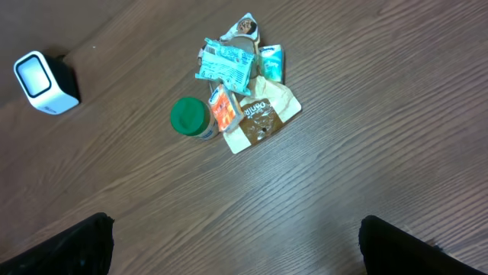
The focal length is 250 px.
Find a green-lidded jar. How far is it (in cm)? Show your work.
Pixel: (194, 122)
Opposite edges: (171, 112), (217, 123)
Apparent size = √((217 − 171)² + (123 − 112)²) = 47 px
True size ≈ 8.2 cm
Distance from the camera = focal length × true size ÷ apparent size = 250 × 8.2 ÷ 47 = 43.6 cm
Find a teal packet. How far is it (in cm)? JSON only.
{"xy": [270, 52], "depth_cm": 45.1}
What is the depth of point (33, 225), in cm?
59.7
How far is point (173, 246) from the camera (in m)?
0.486
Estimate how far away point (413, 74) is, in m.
0.403
